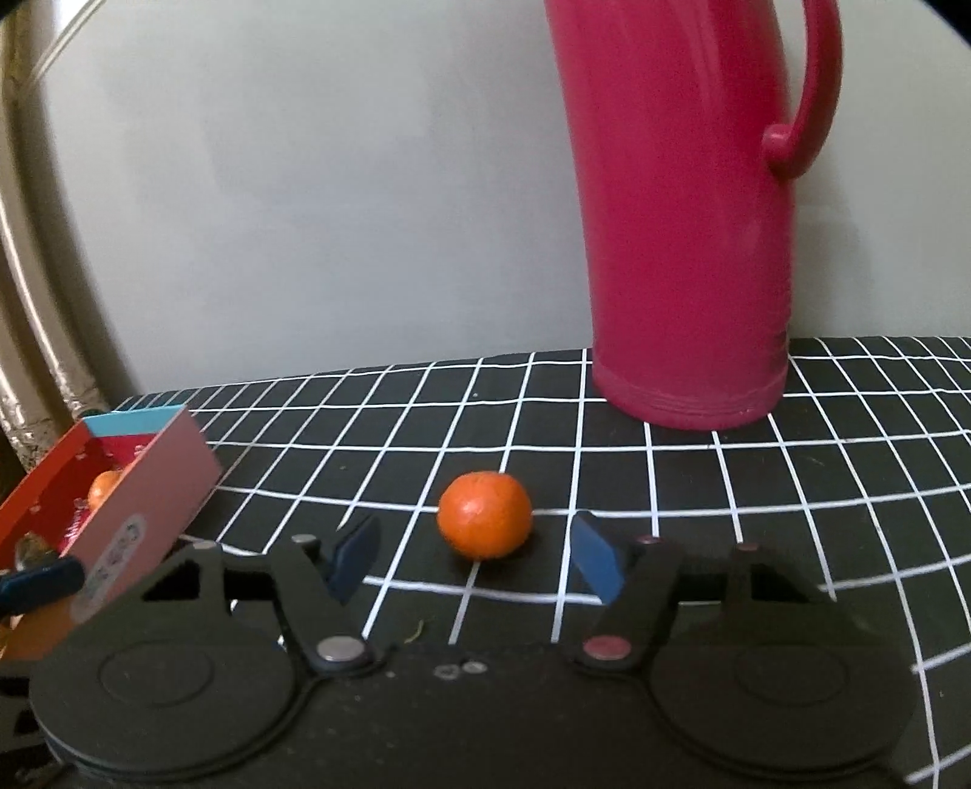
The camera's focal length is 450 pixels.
Prompt: Turning the image 90 degrees clockwise, in which half would the box near (170, 475) land, top or bottom?
A. bottom
B. top
Response: B.

Prompt: Sorting the image centre and the tall red container near (689, 157) by x descending, which comes first, the centre or the object?
A. the centre
B. the object
Response: B.

Prompt: A crop window starts centred on the image; to move it farther from the tall red container near (689, 157), should it slide left or right?
A. right
B. left
Response: B.

